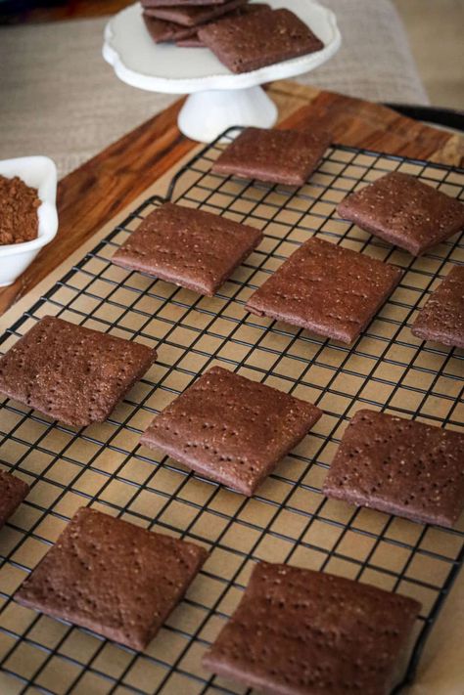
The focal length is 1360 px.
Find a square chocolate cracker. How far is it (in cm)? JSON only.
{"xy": [113, 577], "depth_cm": 63.6}
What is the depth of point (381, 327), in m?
0.76
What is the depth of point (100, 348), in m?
0.73
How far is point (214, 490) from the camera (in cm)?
68.4
